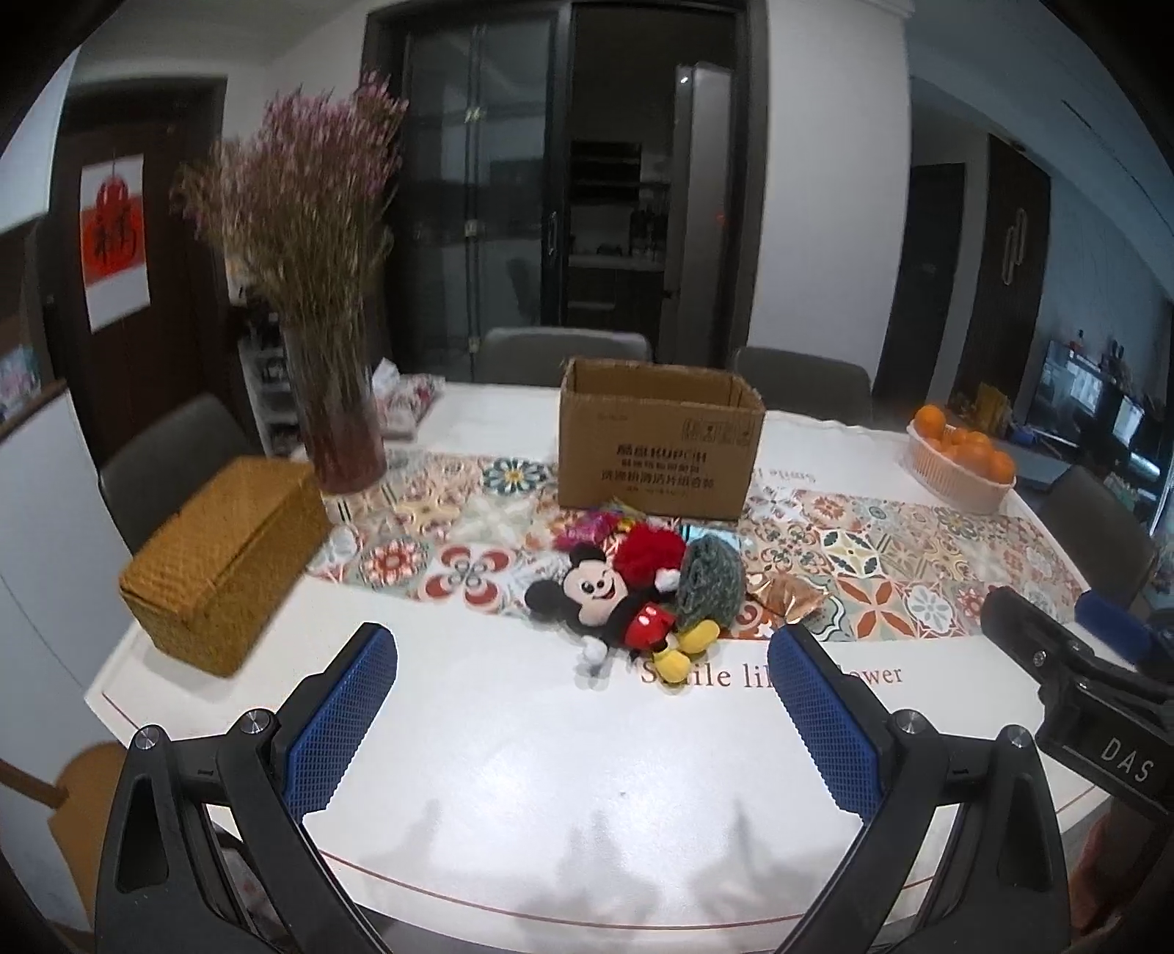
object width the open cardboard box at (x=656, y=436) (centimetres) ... 22.8
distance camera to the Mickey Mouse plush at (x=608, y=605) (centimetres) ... 38.3
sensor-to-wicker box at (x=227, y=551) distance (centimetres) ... 33.1
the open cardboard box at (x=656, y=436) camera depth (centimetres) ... 49.0
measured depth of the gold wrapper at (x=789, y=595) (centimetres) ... 40.7
